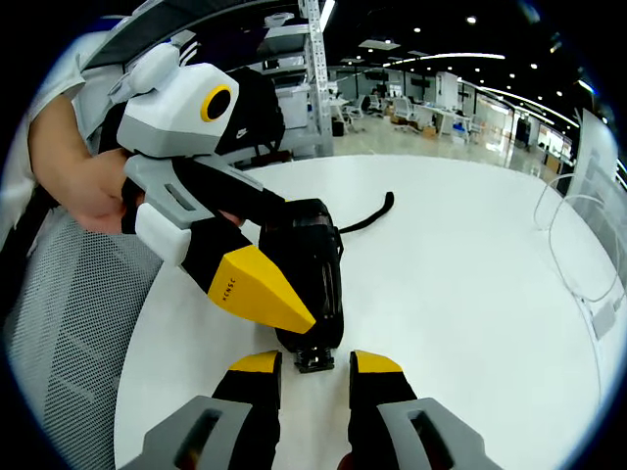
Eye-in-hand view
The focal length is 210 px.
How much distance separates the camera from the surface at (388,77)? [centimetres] 363.1 cm.
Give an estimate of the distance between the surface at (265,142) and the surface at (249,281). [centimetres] 99.7 cm.
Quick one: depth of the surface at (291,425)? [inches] 4.0 in.
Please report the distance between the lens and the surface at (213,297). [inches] 3.3 in.
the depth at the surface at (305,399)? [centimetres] 11.7 cm.
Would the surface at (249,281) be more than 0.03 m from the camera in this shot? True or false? True.
